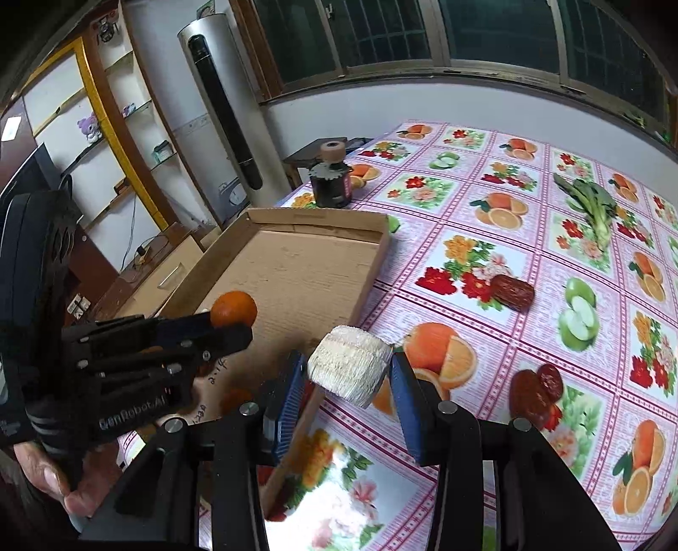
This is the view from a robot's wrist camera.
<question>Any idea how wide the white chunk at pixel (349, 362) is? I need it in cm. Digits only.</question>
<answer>3.2</answer>
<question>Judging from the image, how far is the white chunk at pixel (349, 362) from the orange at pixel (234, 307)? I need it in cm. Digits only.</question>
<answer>9.4</answer>
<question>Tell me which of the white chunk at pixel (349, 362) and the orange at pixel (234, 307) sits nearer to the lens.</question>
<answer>white chunk</answer>
